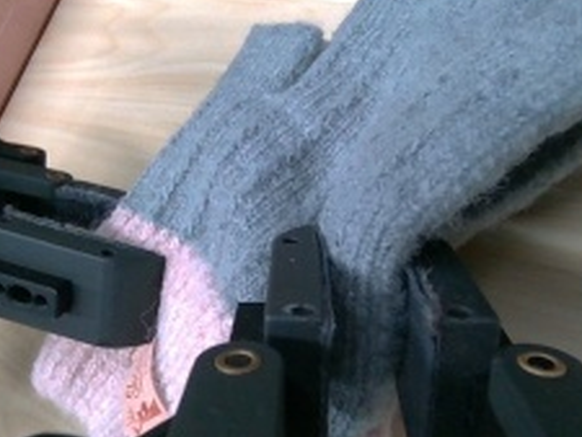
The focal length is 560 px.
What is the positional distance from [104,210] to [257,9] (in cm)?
11.3

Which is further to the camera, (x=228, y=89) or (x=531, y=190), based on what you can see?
(x=228, y=89)

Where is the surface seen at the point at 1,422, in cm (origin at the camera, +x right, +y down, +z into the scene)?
(-11.6, 8.2, 22.5)

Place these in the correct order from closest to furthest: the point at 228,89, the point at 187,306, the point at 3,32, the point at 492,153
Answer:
the point at 492,153 < the point at 187,306 < the point at 228,89 < the point at 3,32

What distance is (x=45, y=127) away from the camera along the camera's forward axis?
0.297 m

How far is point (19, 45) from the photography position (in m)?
0.329

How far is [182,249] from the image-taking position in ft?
0.369

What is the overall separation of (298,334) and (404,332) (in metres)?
0.023

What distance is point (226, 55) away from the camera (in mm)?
225

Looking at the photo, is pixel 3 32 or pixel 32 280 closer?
pixel 32 280

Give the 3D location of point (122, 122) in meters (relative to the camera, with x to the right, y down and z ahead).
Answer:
(-0.075, -0.043, 0.252)

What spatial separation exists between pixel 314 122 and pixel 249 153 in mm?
14

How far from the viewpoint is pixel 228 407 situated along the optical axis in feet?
0.193

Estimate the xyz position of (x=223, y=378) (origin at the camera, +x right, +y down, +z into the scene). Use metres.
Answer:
(-0.008, 0.018, 0.063)

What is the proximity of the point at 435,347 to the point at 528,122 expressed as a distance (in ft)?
0.119

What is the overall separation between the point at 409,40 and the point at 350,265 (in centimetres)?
4.2

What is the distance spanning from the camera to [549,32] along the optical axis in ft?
0.286

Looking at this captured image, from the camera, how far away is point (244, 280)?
0.097 meters

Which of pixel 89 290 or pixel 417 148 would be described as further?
pixel 89 290

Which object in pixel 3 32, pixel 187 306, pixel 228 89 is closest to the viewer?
pixel 187 306

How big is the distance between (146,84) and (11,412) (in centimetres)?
14.8

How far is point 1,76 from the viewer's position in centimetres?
32.5

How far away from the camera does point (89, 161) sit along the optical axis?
0.257 meters
